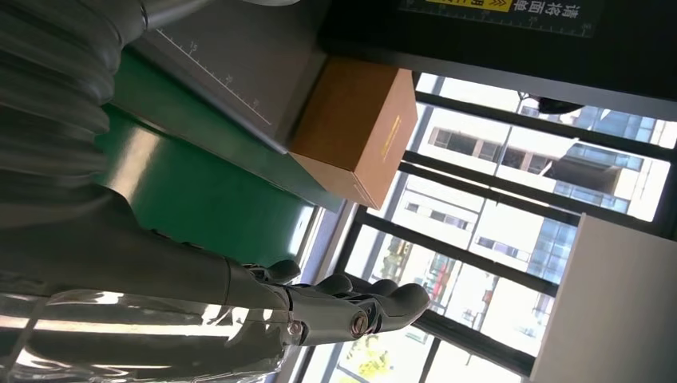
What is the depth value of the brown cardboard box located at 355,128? 45.5 cm
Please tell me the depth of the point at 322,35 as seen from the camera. 43.3 cm
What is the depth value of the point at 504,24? 36.2 cm
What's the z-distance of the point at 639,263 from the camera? 181.4 cm
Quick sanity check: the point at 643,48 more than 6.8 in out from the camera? Yes
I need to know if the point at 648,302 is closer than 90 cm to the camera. No
